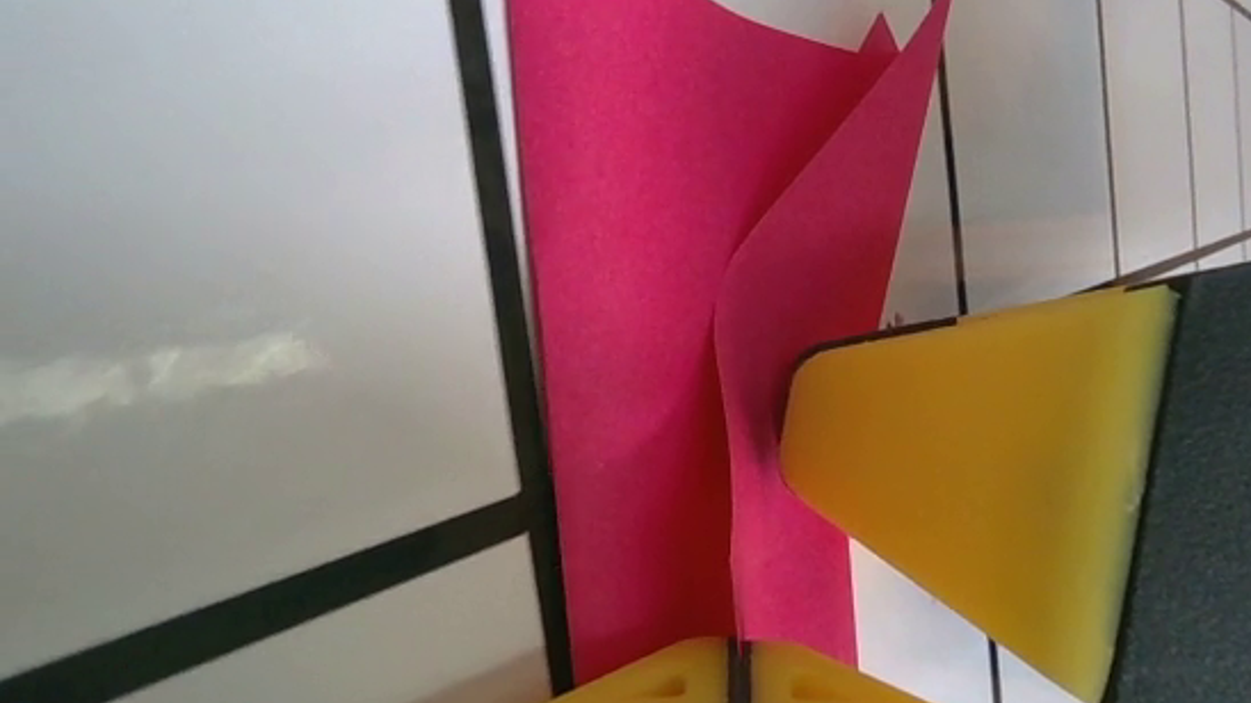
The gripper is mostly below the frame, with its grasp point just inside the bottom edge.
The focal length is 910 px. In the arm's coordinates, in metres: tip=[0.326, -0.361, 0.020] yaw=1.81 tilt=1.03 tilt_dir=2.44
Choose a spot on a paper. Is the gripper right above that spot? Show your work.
Paper: at (717, 160)
Going straight down, the gripper lands at: (739, 687)
Error right in the image ≈ 0.004 m
Error up in the image ≈ 0.058 m
Image right, in the arm's axes = (cos(yaw), sin(yaw)) = (cos(1.81), sin(1.81)) = (-0.237, 0.972)
Image up, in the arm's axes = (-sin(yaw), cos(yaw)) = (-0.972, -0.237)
Move = error right × image right + error up × image up = 0.004 × (-0.237, 0.972) + 0.058 × (-0.972, -0.237) = (-0.057, -0.010) m
Goal = tip + move = (0.326, -0.361) + (-0.057, -0.010) = (0.269, -0.371) m
Length of the move = √((-0.057)² + (-0.010)²) = 0.058 m
Lined up (within 0.02 m)? 0.058 ≥ 0.02, so no
